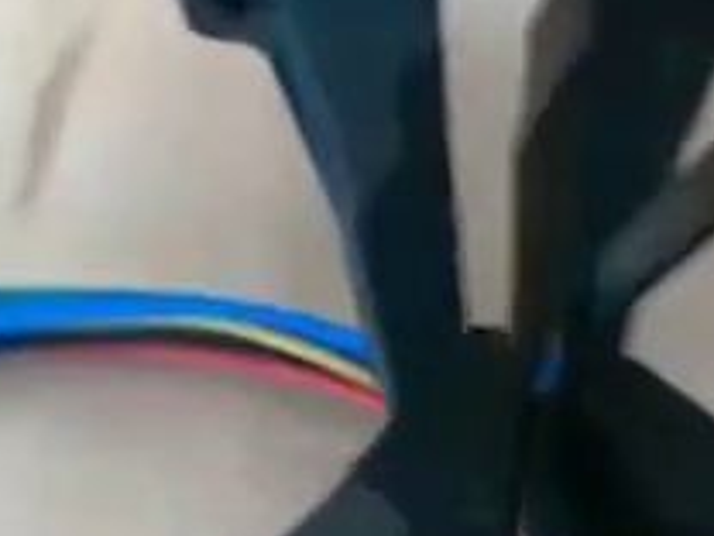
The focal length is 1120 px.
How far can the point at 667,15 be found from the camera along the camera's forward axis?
0.325 feet

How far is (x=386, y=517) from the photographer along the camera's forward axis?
70 mm

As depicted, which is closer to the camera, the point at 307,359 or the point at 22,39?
the point at 307,359

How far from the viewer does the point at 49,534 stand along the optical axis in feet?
0.51

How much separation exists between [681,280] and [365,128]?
0.09 m

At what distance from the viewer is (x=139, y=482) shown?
15.8 cm

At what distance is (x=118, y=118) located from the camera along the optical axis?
0.653 feet

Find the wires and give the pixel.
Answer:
(320,355)

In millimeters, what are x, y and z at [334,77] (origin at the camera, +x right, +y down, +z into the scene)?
(-2, -17, 101)

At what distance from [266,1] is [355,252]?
26mm

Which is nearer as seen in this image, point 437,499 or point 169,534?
point 437,499

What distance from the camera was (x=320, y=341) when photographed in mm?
165

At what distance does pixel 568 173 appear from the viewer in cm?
9.8

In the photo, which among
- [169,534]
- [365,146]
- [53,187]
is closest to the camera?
[365,146]

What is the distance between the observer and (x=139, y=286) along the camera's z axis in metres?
0.18

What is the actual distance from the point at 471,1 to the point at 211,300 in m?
0.08

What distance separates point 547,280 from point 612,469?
0.02 metres

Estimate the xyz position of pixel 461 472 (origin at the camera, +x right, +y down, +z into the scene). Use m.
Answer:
(0.007, 0.014, 0.076)
